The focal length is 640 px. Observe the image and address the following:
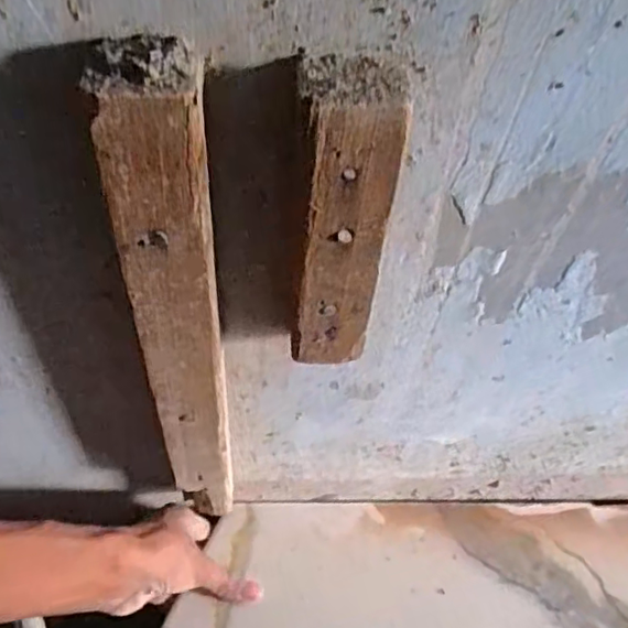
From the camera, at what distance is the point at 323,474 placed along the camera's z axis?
1.590 ft

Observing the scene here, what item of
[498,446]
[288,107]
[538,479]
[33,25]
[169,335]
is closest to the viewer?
[33,25]

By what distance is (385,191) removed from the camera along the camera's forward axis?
237 mm

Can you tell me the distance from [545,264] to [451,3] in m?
0.142

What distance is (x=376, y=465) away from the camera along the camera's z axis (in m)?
0.477

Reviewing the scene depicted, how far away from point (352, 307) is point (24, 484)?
1.040 ft

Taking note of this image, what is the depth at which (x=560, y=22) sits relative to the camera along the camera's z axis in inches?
8.47

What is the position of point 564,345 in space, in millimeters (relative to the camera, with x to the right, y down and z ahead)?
(140, 18, 363)

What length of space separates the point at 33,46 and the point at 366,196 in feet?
0.398

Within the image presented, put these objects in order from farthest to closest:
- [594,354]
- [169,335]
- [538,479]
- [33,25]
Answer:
[538,479], [594,354], [169,335], [33,25]

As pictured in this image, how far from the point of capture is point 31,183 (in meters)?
0.254

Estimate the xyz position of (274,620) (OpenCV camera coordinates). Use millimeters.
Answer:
(-29, 226, 464)

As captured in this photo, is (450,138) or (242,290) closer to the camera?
(450,138)

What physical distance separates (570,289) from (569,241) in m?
0.035

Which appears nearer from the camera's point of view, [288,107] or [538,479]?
[288,107]

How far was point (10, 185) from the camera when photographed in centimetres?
25.5

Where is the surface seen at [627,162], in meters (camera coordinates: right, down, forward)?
(0.125, -0.060, 0.263)

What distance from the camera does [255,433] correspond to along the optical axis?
1.416 ft

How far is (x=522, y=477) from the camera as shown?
50.6 centimetres

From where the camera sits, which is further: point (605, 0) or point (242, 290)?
point (242, 290)

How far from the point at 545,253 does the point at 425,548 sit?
0.972 feet

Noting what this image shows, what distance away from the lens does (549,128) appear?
0.814ft

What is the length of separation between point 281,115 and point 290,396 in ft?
0.647
